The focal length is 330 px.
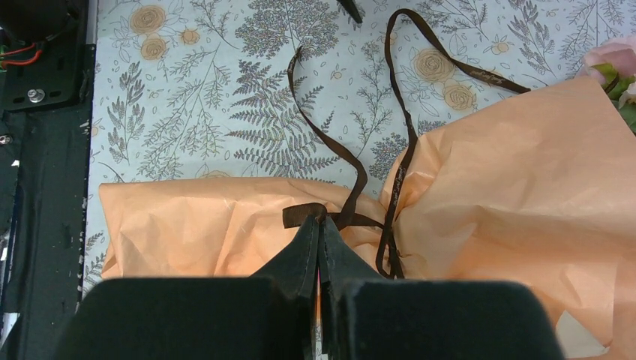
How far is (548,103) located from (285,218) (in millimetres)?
183

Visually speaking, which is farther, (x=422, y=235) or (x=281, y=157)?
(x=281, y=157)

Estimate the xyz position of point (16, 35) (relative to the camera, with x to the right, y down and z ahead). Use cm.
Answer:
(-29.3, -14.3, 31.0)

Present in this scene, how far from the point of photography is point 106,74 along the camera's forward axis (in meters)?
0.324

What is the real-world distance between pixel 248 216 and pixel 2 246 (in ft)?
0.774

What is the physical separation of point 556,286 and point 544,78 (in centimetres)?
20.2

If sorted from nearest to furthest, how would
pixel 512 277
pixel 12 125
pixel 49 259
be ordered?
1. pixel 512 277
2. pixel 49 259
3. pixel 12 125

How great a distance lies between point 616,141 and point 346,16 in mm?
260

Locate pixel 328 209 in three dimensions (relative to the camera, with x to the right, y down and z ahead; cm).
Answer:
(0.4, 1.6, 19.5)

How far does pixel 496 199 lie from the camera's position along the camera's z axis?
170 millimetres

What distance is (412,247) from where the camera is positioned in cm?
20.1

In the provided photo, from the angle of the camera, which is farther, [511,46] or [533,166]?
[511,46]

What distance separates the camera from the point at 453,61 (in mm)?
309

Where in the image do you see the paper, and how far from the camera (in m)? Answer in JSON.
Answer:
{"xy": [525, 172], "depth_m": 0.175}

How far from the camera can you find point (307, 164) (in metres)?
0.285

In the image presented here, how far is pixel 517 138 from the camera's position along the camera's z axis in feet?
0.634

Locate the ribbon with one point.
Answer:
[412, 140]

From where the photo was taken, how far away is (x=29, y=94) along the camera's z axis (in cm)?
30.3

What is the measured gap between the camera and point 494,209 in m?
0.169
